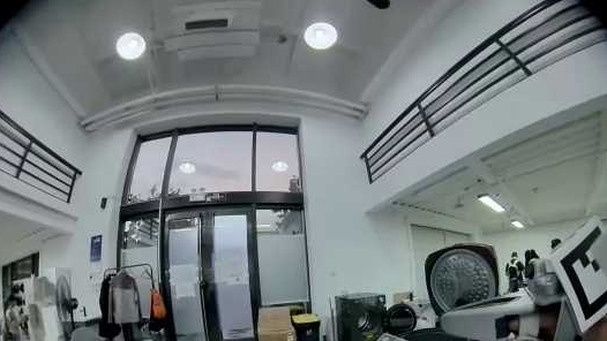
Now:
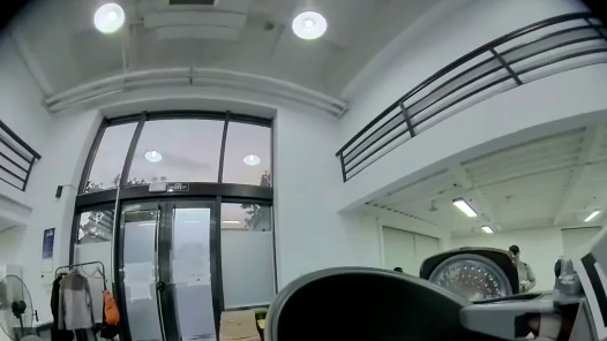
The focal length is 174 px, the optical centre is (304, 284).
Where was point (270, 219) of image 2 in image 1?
[301, 222]
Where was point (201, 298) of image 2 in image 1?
[240, 296]
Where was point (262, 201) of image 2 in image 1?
[293, 206]
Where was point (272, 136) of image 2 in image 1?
[299, 143]
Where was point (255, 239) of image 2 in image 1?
[288, 241]
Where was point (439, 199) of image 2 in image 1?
[464, 196]
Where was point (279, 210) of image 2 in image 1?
[309, 213]
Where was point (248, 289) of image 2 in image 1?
[283, 287]
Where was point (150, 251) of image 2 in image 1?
[194, 254]
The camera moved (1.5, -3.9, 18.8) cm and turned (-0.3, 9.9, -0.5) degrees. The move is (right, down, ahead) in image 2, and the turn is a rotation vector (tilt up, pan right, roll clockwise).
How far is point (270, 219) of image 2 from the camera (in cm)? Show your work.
Match in image 1: (301, 222)
Lens distortion: small
Without the rotation = (301, 222) rotated by (0.3, -9.9, 0.5) degrees = (271, 220)
Shift in x = 271 − 270 = 1 px, too small to triangulate
Depth by eye ≈ 288.1 cm
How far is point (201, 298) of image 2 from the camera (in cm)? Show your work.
Match in image 1: (240, 296)
Lens distortion: too large to triangulate
Depth by eye ≈ 242.9 cm
